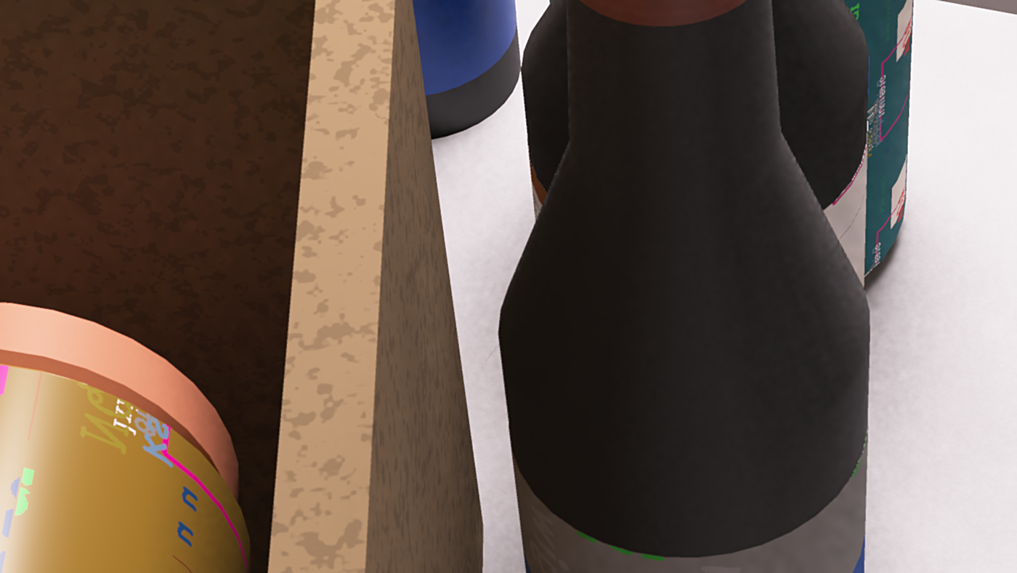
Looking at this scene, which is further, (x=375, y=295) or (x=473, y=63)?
(x=473, y=63)

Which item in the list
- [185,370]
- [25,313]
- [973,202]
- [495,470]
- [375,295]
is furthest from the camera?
[973,202]

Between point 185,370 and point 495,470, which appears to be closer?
point 185,370

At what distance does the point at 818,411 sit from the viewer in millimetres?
420

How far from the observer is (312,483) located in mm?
378

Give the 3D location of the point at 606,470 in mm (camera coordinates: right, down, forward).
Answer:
(15, 29, 422)

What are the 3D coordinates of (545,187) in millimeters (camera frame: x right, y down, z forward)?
(7, -19, 507)

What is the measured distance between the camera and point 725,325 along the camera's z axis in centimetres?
40.6

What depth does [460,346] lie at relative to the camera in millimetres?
625

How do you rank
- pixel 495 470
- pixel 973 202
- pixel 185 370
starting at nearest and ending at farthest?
pixel 185 370, pixel 495 470, pixel 973 202

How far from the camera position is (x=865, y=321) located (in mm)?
431

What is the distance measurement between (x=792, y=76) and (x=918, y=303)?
15.5cm

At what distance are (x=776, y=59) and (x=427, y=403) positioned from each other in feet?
0.28

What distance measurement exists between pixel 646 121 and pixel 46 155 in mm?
147

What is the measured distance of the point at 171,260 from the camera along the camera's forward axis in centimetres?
50.9

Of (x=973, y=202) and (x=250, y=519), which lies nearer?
(x=250, y=519)

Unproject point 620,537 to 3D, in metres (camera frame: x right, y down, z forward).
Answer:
(0.018, 0.040, 0.433)

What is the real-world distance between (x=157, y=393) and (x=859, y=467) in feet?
0.39

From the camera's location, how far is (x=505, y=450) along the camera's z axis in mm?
602

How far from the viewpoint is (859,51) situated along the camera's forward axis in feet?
1.63

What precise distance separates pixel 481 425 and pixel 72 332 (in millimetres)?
167

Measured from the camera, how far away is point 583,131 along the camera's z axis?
396mm

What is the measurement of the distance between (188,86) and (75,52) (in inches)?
0.81
